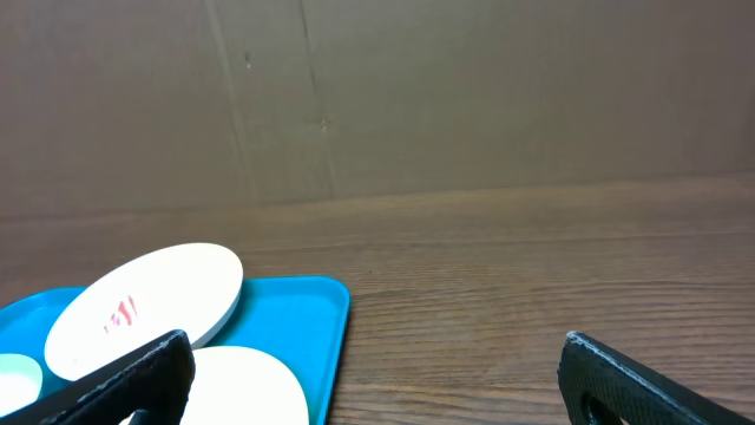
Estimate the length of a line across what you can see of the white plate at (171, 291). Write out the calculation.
Physical size ≈ 18.3 cm
Edges: (50, 332), (240, 282)
Size in the image = √((240 - 50)² + (332 - 282)²) = 196 px
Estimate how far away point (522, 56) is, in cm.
52.4
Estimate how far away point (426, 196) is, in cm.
61.4
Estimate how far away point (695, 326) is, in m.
0.313
